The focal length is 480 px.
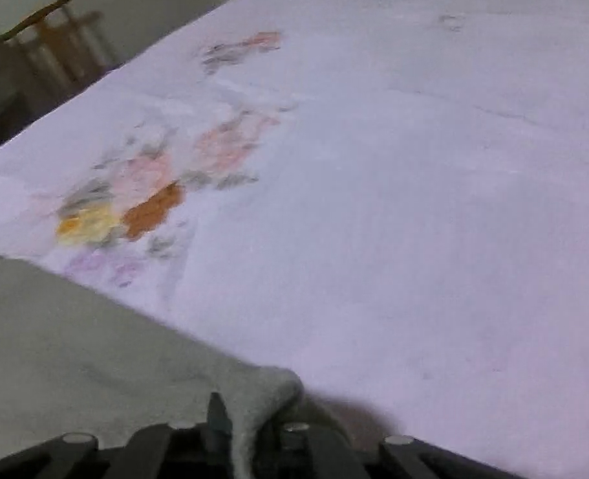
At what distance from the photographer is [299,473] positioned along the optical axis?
9.0 cm

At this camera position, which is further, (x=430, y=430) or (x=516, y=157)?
(x=516, y=157)

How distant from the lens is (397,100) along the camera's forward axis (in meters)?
0.385

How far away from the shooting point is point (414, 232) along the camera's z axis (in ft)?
0.879

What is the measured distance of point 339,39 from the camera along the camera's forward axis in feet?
1.765

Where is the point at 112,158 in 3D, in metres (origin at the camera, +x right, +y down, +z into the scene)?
(-0.194, -0.091, 0.489)

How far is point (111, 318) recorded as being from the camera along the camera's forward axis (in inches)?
9.33

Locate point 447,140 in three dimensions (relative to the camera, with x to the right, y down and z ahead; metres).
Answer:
(0.107, -0.070, 0.322)

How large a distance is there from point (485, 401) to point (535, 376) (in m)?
0.026

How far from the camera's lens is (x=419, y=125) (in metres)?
0.348

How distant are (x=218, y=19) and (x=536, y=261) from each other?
71.4 cm

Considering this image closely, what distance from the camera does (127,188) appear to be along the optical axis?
0.429 meters

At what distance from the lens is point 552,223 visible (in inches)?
9.41

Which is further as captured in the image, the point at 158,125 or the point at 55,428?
the point at 158,125

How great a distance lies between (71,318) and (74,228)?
18.7 centimetres

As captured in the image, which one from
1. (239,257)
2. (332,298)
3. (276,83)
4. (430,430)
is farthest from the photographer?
(276,83)

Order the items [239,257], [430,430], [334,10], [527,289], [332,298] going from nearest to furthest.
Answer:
[430,430], [527,289], [332,298], [239,257], [334,10]

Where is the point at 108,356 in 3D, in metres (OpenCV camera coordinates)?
(-0.091, 0.056, 0.217)

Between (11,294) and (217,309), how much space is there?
0.141 metres

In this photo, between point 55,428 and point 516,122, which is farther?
point 516,122

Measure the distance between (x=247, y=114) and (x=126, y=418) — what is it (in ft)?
1.097

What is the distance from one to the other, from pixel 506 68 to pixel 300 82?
20.4 cm

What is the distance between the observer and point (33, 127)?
0.675 m
